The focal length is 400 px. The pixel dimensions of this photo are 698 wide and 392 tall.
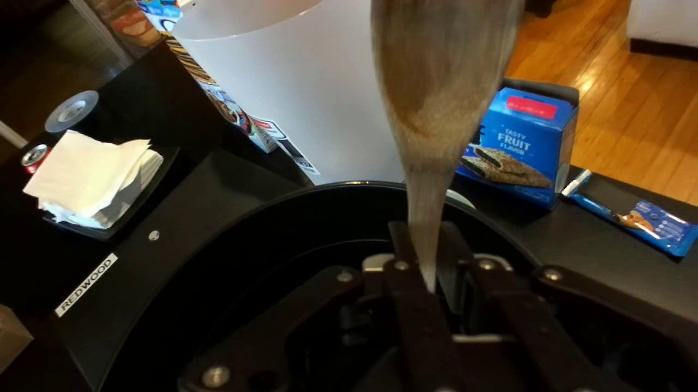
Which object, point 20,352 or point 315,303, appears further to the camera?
point 20,352

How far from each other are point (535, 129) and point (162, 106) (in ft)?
2.83

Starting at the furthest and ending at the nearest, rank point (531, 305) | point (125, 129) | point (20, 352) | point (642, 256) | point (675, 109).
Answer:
point (675, 109) → point (125, 129) → point (20, 352) → point (642, 256) → point (531, 305)

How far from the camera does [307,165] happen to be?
525 millimetres

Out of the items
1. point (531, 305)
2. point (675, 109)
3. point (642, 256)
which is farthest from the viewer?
point (675, 109)

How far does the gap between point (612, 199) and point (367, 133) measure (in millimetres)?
303

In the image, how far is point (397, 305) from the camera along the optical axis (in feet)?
0.33

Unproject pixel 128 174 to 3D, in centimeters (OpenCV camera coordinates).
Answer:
(-40.3, -4.3, 72.5)

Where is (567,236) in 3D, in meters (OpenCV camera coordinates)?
(0.261, 0.046, 0.483)

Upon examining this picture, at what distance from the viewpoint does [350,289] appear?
114 mm

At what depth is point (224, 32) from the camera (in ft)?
1.61

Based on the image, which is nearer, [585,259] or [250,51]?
[250,51]

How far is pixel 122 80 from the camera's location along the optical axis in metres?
1.14

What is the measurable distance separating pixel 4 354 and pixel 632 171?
5.198ft

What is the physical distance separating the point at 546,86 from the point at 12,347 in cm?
82.7

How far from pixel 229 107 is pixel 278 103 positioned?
324 mm

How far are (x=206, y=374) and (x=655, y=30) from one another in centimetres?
188.1

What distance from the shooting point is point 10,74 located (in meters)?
3.44

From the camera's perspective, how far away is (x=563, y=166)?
460 millimetres

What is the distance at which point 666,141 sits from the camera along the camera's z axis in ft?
4.21

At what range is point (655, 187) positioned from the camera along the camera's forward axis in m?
1.21

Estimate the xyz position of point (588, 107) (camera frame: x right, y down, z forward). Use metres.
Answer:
(0.857, -0.330, 1.452)

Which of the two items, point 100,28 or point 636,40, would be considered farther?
point 100,28
